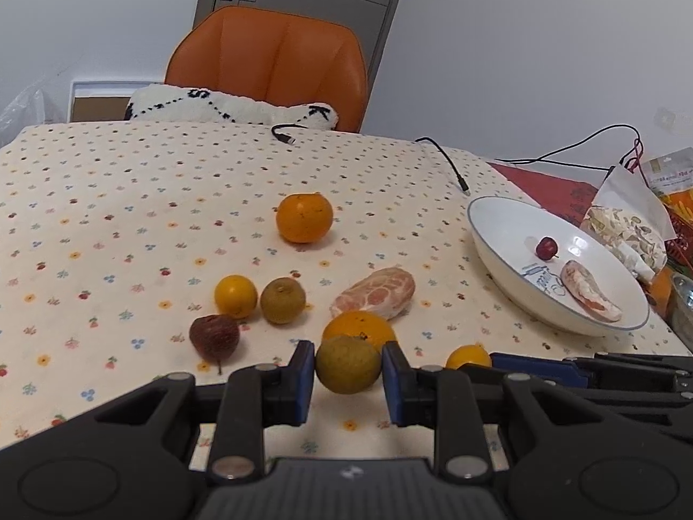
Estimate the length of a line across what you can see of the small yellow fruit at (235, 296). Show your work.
Real size ≈ 2.5 cm
Edge pixels: (215, 288), (256, 304)
Size in the image = √((256 − 215)² + (304 − 288)²) = 44 px
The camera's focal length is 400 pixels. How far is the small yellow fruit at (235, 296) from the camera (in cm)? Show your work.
Distance = focal length × real size / size in the image = 400 × 2.5 / 44 = 22.7 cm
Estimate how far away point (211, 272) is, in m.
0.250
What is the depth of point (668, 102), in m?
0.687
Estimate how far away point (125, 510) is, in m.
0.044
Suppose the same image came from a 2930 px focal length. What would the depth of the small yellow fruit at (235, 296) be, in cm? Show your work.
Distance = focal length × real size / size in the image = 2930 × 2.5 / 44 = 166.5 cm
